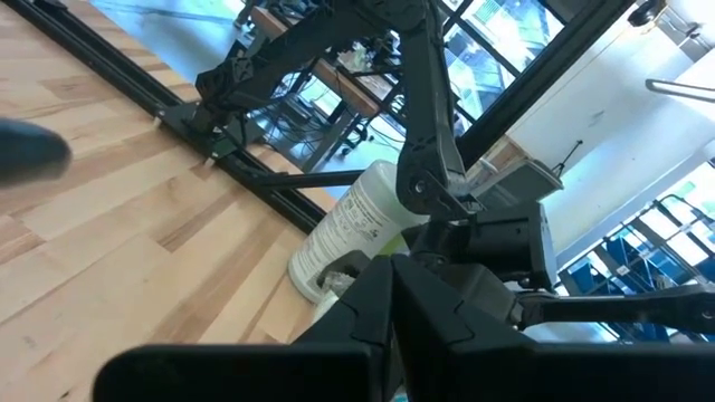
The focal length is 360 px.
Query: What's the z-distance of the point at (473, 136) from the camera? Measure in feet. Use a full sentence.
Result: The camera's distance to the point at (473, 136) comes out to 1.8ft.
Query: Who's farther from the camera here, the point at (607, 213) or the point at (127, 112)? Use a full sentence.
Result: From the camera's viewpoint, the farther of the point at (607, 213) and the point at (127, 112) is the point at (607, 213).
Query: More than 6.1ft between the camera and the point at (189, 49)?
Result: Yes.
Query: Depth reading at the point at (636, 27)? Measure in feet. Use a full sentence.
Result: The point at (636, 27) has a depth from the camera of 12.3ft.
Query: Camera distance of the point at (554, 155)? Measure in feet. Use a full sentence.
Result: The point at (554, 155) sits 14.4ft from the camera.
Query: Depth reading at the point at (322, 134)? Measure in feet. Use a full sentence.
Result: The scene depth at the point at (322, 134) is 9.4ft.
